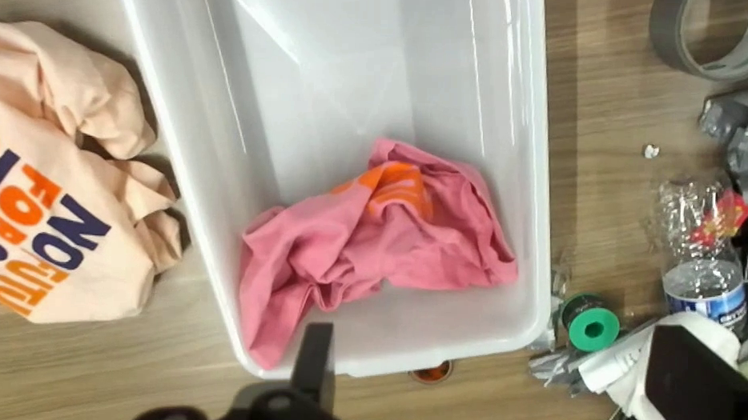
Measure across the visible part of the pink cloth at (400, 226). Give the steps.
Actual span ≈ 22.9 cm
Opposite edges: (240, 284), (489, 195)
Apparent span = √((489 - 240)² + (284 - 195)²) = 264 px
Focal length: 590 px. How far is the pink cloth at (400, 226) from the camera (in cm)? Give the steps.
Distance = focal length · actual span / apparent span = 590 · 22.9 / 264 = 51.2 cm
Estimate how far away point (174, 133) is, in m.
0.42
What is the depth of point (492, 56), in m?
0.47
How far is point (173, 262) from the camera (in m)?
0.56
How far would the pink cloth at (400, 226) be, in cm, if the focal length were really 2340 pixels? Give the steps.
Distance = focal length · actual span / apparent span = 2340 · 22.9 / 264 = 203.0 cm
